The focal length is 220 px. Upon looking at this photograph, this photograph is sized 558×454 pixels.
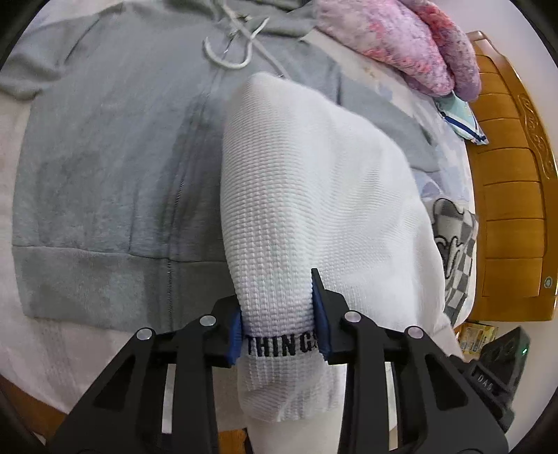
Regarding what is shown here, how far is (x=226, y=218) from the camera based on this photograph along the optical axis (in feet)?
0.354

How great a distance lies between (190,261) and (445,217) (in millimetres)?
423

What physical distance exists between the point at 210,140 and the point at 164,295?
0.532 ft

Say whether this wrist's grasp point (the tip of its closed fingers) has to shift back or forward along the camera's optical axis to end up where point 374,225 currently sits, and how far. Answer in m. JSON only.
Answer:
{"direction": "forward", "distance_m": 0.021}

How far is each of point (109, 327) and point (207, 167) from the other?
0.194m

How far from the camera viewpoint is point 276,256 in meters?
0.096

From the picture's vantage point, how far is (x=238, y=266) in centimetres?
9.7

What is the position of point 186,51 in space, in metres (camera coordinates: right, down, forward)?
(-0.119, -0.225, 0.189)

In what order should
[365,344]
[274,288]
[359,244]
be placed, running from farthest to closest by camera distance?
1. [359,244]
2. [274,288]
3. [365,344]

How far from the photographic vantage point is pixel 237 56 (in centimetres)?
22.3

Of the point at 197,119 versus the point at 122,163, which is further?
the point at 197,119

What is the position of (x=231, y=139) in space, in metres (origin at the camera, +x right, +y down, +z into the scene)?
(-0.029, -0.053, 0.124)

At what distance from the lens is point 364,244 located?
14.2 cm

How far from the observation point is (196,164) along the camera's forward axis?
0.650 ft

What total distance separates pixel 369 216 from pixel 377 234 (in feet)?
0.047

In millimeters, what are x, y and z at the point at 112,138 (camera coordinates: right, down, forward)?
(-167, -88, 155)

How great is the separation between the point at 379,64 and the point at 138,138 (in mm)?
602

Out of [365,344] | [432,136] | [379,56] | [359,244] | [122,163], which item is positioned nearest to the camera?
[365,344]

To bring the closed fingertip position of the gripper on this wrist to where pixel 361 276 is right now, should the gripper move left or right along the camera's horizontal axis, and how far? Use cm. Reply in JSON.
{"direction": "right", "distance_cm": 5.4}

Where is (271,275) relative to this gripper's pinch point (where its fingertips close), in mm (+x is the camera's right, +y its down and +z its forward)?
(-3, -13, -37)

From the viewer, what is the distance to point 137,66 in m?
0.160

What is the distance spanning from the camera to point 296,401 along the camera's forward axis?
83 millimetres

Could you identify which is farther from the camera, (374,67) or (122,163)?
(374,67)

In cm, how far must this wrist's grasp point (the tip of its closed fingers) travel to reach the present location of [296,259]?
4.0

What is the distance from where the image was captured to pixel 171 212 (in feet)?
0.607

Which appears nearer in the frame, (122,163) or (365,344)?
(365,344)

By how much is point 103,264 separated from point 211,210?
4.88 inches
